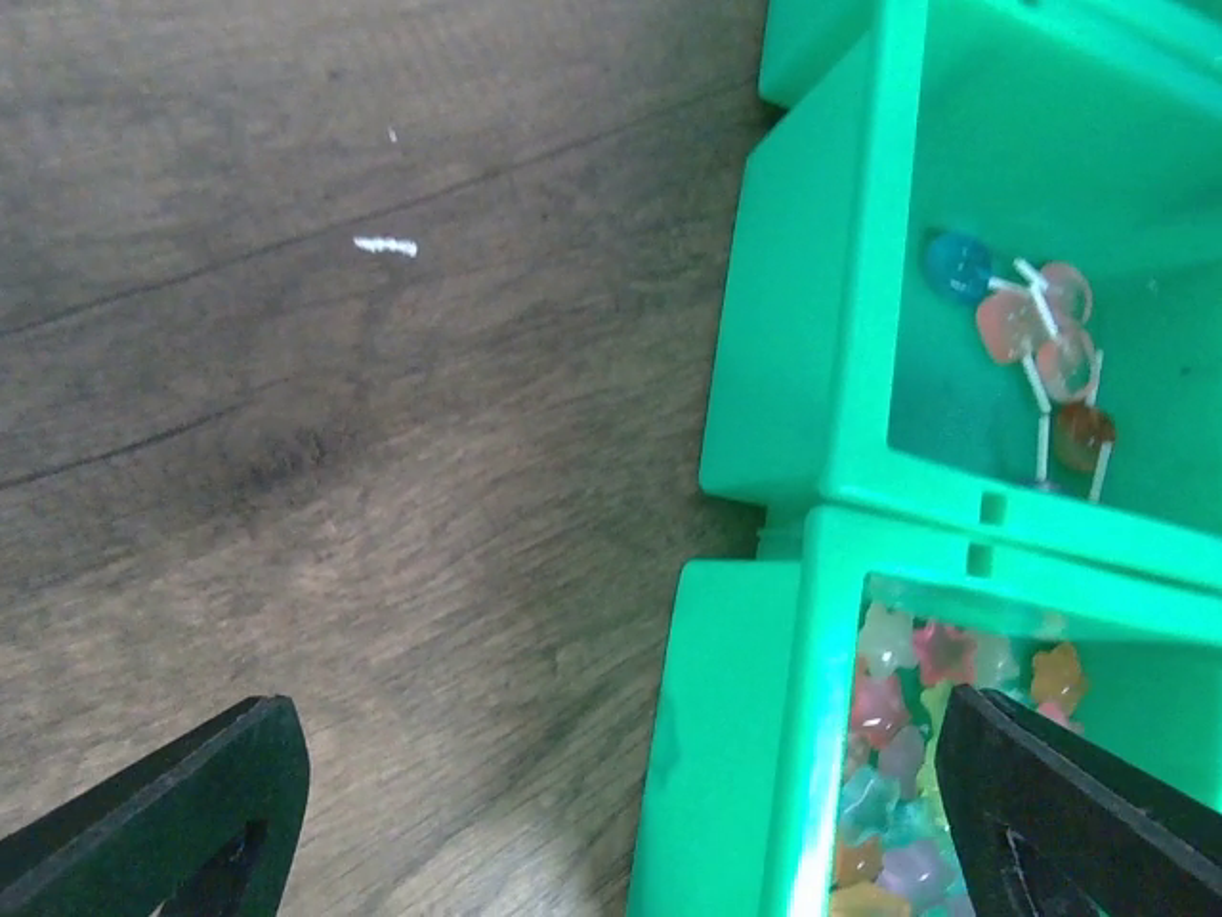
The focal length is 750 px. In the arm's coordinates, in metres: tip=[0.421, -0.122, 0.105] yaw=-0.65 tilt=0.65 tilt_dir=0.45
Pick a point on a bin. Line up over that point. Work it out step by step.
Bin: pixel (757, 679)
Spot straight below the gripper: (499, 656)
Offset right in the picture ≈ 0.044 m
Offset up in the picture ≈ -0.002 m
Picture right, in the arm's axes = (cos(yaw), sin(yaw)) = (cos(-0.65), sin(-0.65)) = (0.796, -0.605)
Picture up, in the arm's axes = (-sin(yaw), cos(yaw)) = (0.605, 0.796)
Move = offset right × picture right + offset up × picture up = 0.044 × (0.796, -0.605) + (-0.002) × (0.605, 0.796) = (0.034, -0.028) m
New position = tip + move = (0.421, -0.122) + (0.034, -0.028) = (0.455, -0.150) m
Length of the move = √(0.034² + (-0.028)²) = 0.044 m
Lined up already (within 0.02 m)? 0.044 ≥ 0.02, so no
